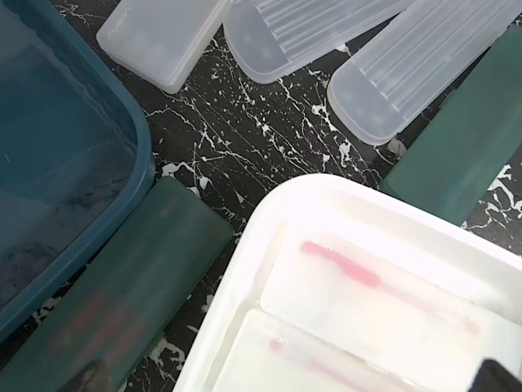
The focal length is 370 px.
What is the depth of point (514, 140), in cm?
32.0
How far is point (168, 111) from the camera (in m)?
0.325
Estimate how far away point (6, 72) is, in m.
0.317
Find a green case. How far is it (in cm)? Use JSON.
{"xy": [454, 161], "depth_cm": 31.1}
